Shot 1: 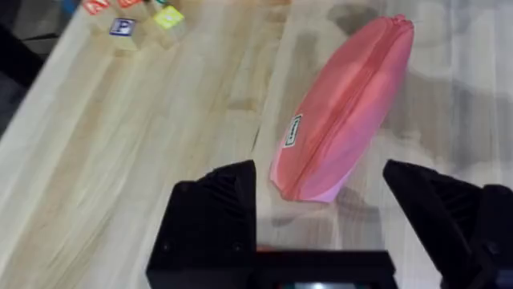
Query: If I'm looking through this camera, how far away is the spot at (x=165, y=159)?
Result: Depth: 353 millimetres.
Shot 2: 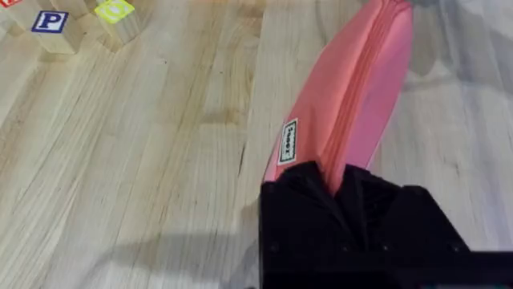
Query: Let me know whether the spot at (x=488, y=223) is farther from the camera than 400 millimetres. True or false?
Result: false
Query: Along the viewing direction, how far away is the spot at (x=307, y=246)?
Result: The spot at (x=307, y=246) sits about 99 millimetres away.
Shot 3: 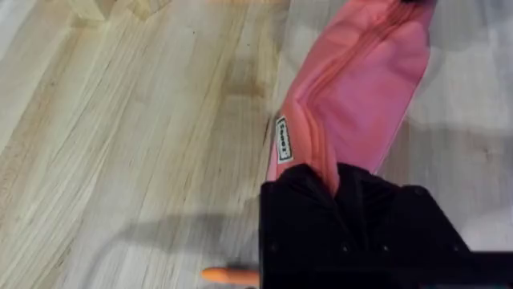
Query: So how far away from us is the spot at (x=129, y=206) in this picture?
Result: I'd say 249 millimetres.
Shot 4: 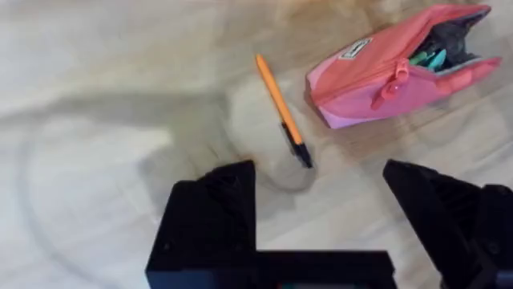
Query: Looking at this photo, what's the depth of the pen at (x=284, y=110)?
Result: The pen at (x=284, y=110) sits about 339 millimetres away.
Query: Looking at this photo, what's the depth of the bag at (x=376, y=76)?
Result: 279 millimetres or so.
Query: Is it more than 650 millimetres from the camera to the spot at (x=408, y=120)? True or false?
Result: false
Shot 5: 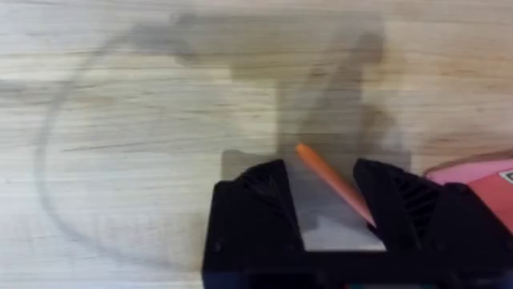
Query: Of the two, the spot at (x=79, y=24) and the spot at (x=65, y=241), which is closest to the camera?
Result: That would be the spot at (x=79, y=24).
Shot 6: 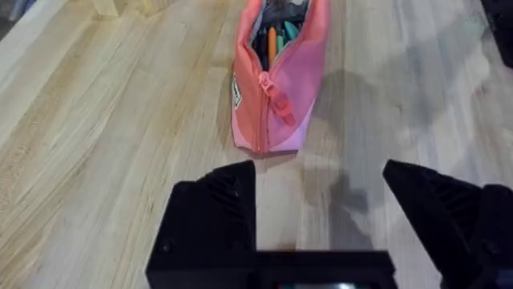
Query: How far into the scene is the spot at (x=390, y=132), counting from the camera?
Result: Depth: 360 millimetres.
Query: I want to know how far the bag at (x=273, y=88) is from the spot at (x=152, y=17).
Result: They're about 270 millimetres apart.
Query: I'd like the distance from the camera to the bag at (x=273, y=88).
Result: Looks like 261 millimetres.
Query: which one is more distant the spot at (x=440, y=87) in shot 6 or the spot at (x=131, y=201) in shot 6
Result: The spot at (x=440, y=87) in shot 6 is deeper.
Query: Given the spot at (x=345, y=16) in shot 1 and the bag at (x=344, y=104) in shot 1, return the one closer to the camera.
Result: the bag at (x=344, y=104) in shot 1
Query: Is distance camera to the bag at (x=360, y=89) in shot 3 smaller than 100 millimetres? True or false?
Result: false
